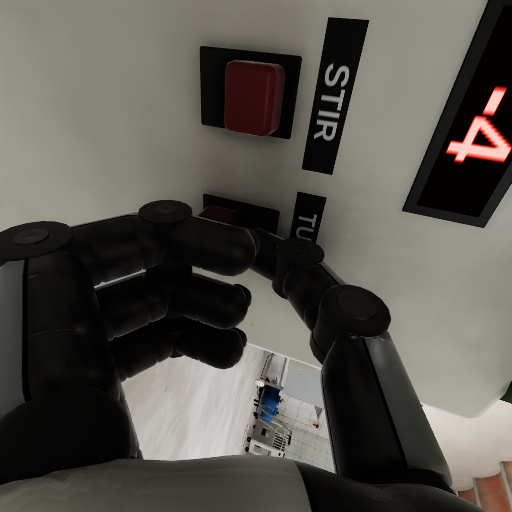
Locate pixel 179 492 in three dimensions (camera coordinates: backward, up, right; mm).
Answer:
(-31, -25, -8)

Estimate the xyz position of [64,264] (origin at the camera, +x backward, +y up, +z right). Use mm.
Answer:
(-64, -2, -43)

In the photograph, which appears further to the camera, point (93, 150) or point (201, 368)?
point (201, 368)

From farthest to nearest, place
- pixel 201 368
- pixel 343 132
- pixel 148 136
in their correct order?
pixel 201 368 > pixel 148 136 > pixel 343 132

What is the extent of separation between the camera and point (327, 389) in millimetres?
76

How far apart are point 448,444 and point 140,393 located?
4722mm

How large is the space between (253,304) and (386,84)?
126 mm

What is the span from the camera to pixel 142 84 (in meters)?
0.127

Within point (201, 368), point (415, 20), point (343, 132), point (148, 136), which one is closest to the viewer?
point (415, 20)

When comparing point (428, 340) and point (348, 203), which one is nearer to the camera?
point (348, 203)

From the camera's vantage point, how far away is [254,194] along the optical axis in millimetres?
137

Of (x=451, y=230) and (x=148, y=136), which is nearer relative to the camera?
(x=451, y=230)

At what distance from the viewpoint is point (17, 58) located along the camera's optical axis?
14.1cm

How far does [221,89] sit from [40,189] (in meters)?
0.145

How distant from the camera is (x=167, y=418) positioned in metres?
1.059

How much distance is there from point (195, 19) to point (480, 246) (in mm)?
140

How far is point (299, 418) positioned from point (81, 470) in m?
5.538

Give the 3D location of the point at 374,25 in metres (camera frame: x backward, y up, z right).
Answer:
(-0.092, 0.073, 0.038)

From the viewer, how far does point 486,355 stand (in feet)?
0.463

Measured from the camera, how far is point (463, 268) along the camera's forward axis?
12.3 centimetres

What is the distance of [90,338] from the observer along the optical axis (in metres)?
0.051

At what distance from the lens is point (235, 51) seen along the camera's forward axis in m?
0.107

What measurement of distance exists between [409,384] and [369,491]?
0.137ft
